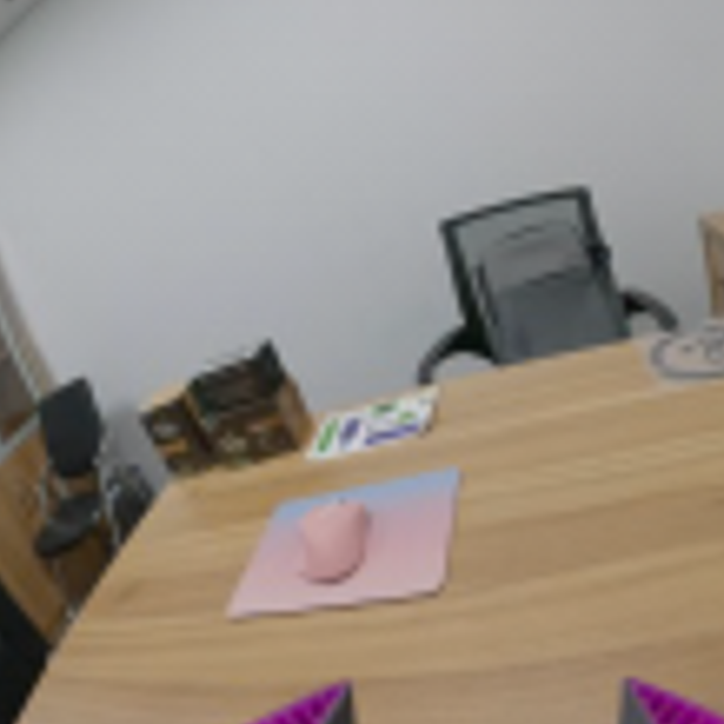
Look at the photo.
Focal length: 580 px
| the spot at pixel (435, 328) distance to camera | 2.1 m |
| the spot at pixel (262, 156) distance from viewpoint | 2.0 m |
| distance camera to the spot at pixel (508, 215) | 1.5 m |
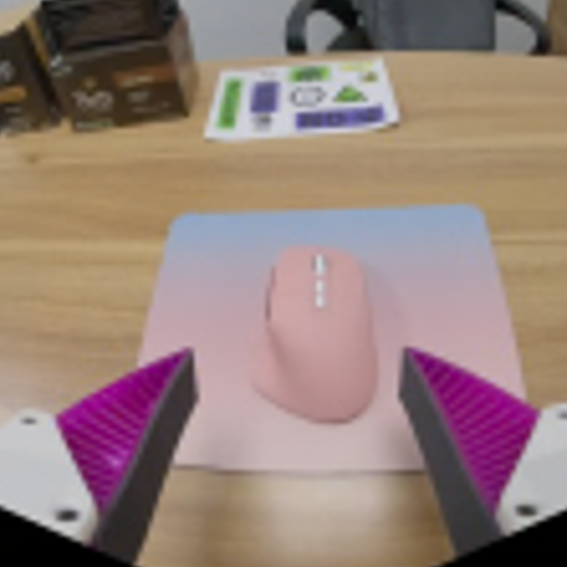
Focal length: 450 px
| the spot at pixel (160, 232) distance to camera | 0.4 m |
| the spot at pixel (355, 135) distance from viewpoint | 0.4 m |
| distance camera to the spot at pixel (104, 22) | 0.4 m |
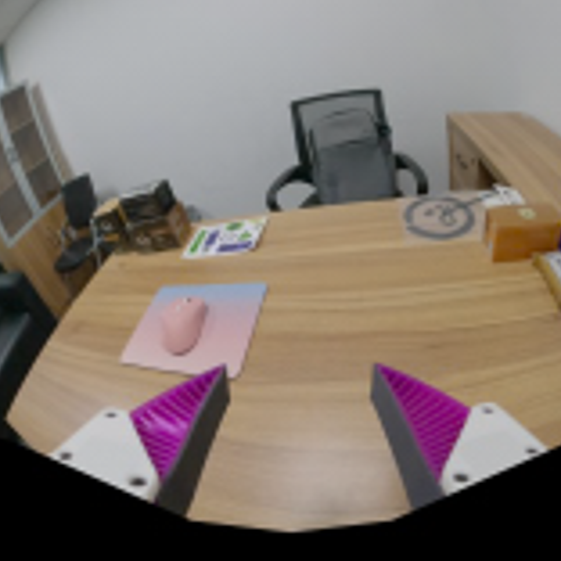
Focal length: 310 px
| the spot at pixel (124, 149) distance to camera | 2.0 m |
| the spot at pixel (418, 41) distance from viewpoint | 1.2 m |
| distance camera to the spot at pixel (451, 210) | 0.6 m |
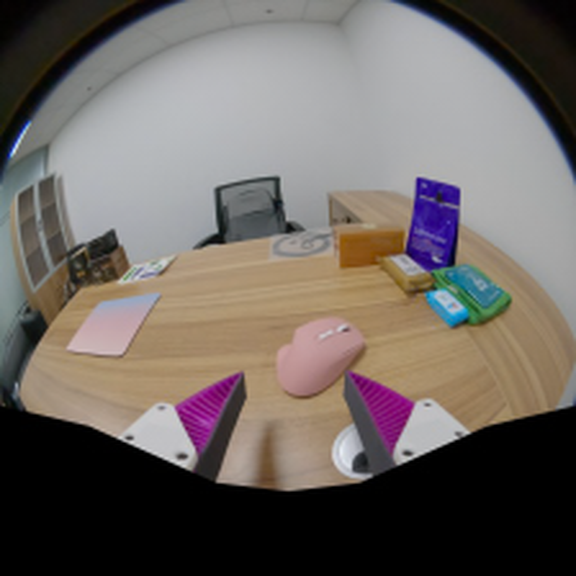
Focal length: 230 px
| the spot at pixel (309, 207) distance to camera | 1.7 m |
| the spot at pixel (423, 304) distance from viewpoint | 0.3 m |
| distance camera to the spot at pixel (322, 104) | 1.3 m |
